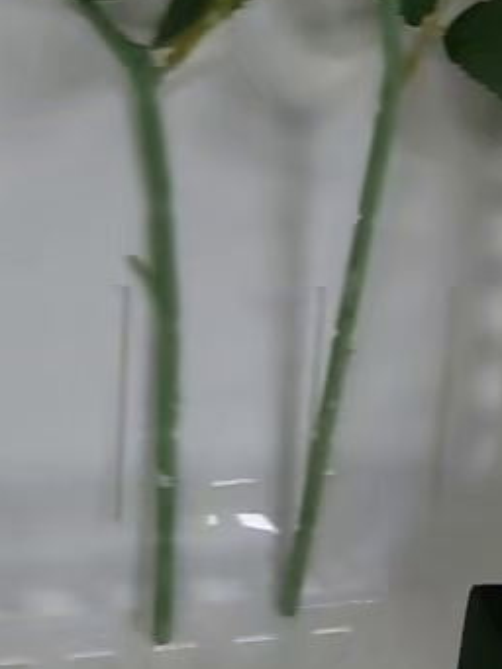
Q: Is the point at (485, 499) farther from the camera than the point at (446, 104), or is it the other way around?
A: point at (485, 499)
Q: Is the point at (75, 248) more distant from the camera than 10 cm?
A: yes
Q: please estimate depth for the point at (332, 444)
Report lengths in centimetres.
A: 25.3
Q: how far away is the point at (299, 481) from the camera in this shot
Report lengths in centimetres.
A: 25.2
Q: Please tell me the depth of the point at (128, 522) as seen from the camera. Report lengths in centimetres.
A: 24.0
Q: What is the distance between the camera and the point at (391, 432) (centimetres)?
A: 25.9
